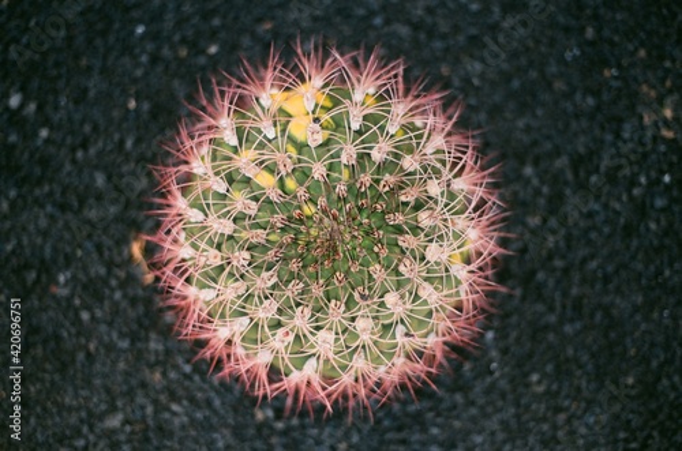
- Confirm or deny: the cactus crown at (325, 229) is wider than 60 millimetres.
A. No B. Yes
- B.
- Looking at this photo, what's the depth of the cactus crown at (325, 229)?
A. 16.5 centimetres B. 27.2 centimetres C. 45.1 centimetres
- C.
